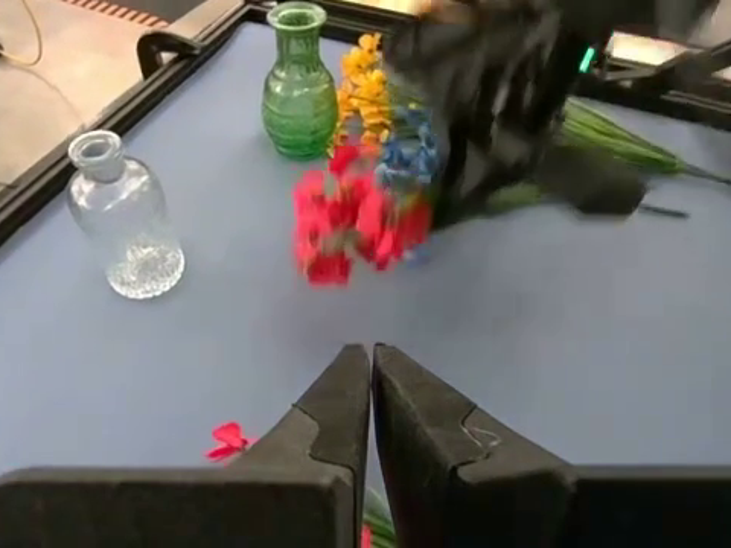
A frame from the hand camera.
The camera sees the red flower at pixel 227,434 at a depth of 274 millimeters.
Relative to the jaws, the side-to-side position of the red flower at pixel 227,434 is 65 millimeters to the left.
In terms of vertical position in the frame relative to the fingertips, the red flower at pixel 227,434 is further down.
